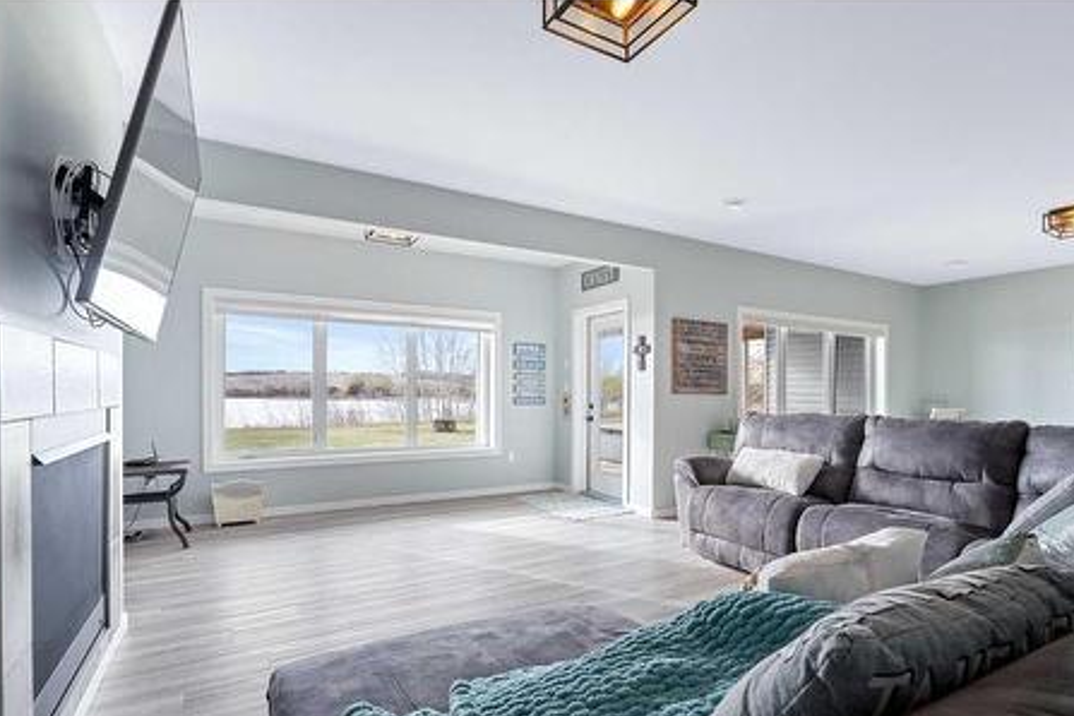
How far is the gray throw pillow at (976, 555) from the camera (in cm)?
117.0
